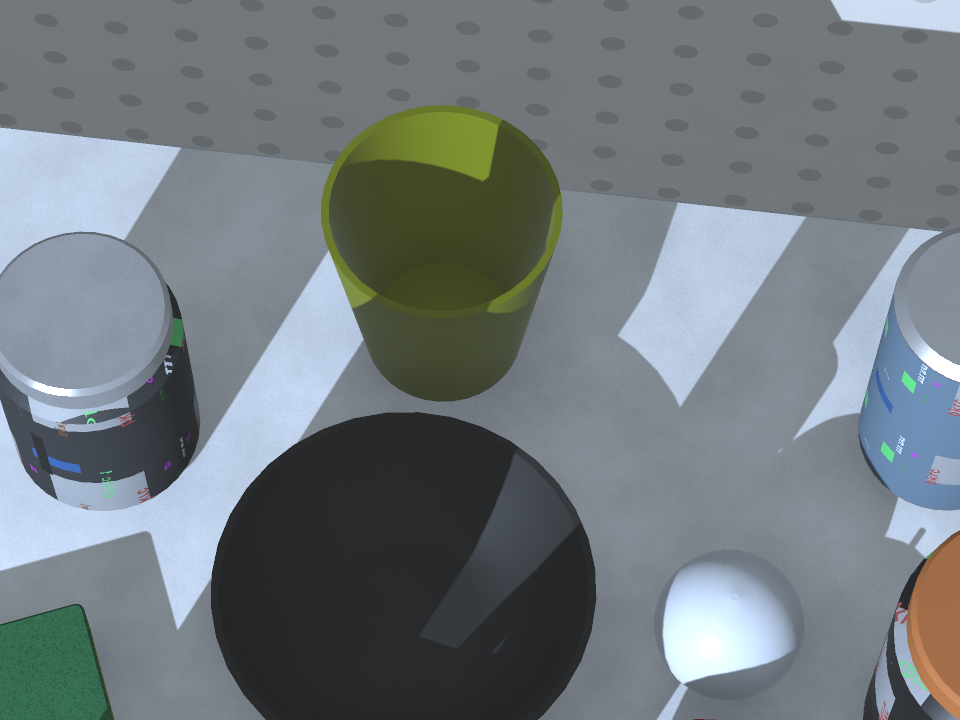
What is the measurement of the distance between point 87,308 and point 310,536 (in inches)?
5.27

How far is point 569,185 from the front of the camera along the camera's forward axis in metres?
1.570

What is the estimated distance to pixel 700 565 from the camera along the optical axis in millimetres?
1142

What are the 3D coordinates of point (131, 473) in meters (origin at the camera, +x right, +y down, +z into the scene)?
(-0.134, 0.044, 1.171)

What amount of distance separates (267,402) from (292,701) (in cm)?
13.5

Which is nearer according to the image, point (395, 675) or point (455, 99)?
point (395, 675)

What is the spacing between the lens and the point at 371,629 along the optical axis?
1.178m

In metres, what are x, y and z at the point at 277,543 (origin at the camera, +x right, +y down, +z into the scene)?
(-0.078, 0.071, 1.177)

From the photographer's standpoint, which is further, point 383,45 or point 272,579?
point 383,45

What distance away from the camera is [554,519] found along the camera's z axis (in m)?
1.168

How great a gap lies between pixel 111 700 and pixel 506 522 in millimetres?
166

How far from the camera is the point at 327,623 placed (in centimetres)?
117.9

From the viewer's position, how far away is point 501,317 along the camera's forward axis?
45.08 inches

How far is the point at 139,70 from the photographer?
1.519 meters

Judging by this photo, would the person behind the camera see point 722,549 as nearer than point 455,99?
Yes

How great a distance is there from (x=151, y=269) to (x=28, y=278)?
45mm

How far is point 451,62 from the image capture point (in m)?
1.475
